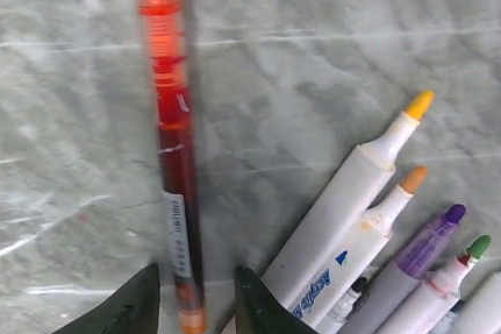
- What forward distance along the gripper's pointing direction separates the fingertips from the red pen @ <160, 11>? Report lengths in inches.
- That'd be 0.7 in.
